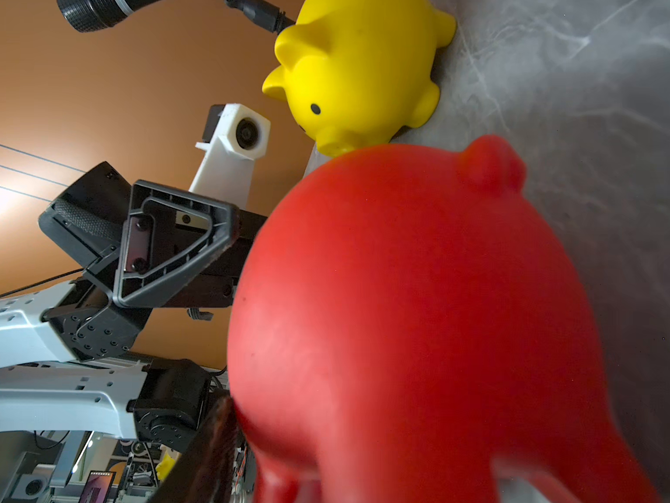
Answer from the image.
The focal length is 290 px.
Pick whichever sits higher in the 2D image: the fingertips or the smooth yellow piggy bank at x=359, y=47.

the smooth yellow piggy bank at x=359, y=47

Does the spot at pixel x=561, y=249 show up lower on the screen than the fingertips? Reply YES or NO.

NO

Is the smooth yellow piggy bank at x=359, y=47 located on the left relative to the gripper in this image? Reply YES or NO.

NO

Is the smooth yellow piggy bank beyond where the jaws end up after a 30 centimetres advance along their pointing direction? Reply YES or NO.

NO

